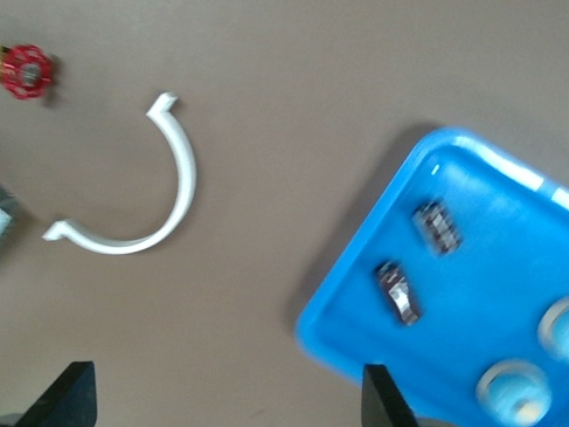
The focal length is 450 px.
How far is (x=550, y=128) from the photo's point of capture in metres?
0.43

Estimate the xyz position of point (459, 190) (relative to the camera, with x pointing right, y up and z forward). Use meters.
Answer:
(0.169, 0.023, 0.449)

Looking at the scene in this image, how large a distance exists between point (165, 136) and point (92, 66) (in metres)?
0.10

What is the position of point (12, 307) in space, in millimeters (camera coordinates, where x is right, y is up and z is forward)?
(-314, -108, 500)

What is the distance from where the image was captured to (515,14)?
0.41 m

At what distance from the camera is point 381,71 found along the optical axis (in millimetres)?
427

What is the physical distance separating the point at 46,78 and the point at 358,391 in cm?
46.2

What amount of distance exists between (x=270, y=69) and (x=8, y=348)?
0.44 meters

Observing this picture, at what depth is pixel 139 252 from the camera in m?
0.48

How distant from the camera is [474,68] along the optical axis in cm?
42.4

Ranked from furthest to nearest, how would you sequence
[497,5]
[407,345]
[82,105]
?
[407,345], [82,105], [497,5]

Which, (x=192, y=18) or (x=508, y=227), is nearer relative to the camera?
(x=192, y=18)

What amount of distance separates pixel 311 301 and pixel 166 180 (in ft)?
0.62

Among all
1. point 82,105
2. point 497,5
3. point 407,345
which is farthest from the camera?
point 407,345

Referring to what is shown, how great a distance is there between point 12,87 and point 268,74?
237mm

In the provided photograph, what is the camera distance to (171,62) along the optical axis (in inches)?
16.98

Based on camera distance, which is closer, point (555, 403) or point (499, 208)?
point (499, 208)

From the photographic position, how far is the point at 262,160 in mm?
451

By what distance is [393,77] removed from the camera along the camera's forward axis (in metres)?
0.43

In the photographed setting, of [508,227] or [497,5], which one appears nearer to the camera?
[497,5]

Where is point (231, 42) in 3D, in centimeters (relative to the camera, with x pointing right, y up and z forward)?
(-5.0, 16.1, 42.5)

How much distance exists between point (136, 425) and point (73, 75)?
404 millimetres

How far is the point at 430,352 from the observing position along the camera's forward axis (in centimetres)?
49.0
